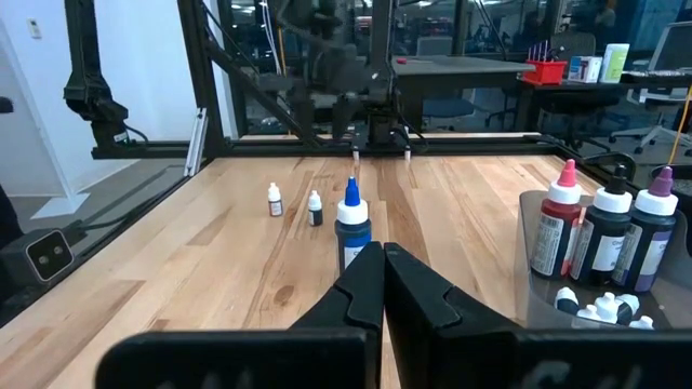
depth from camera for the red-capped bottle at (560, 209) Looks like 0.328 meters.
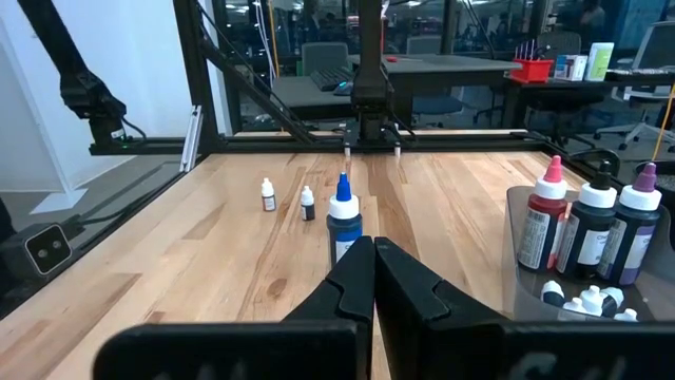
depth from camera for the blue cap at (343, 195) Looks like 0.313 meters.
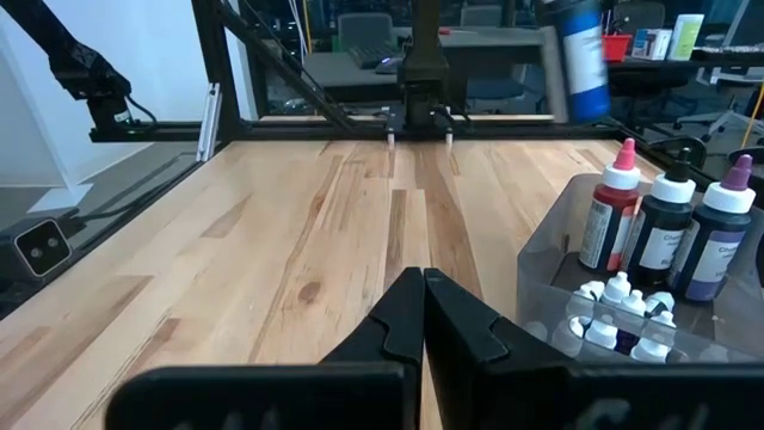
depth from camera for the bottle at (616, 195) Looks like 0.323 meters.
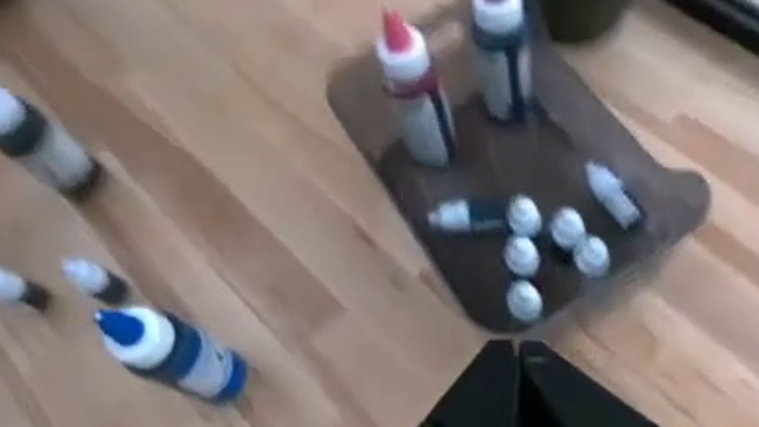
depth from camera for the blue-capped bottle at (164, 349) Looks like 0.309 meters.
